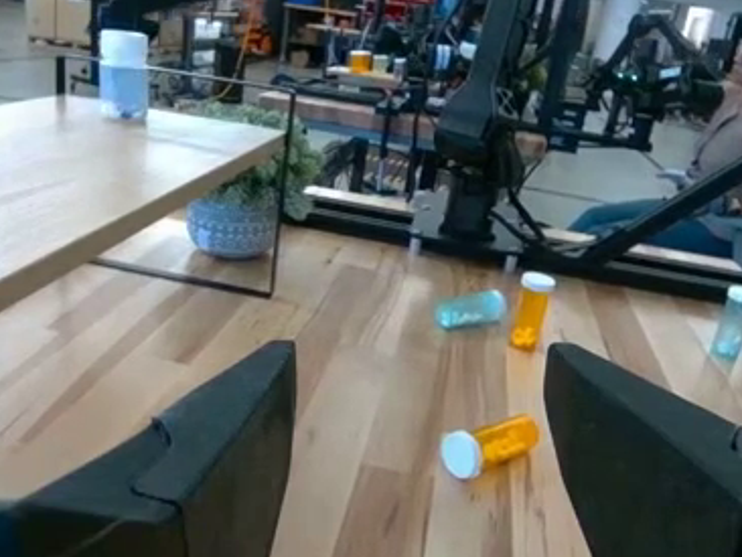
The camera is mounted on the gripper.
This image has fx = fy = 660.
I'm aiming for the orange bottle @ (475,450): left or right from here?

right

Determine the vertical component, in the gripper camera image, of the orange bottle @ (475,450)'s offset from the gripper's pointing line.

down 17.7 centimeters

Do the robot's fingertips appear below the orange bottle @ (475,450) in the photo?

no

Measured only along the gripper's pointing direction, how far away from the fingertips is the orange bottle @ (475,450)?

approximately 22.3 centimeters

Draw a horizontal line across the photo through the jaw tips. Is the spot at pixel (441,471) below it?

yes

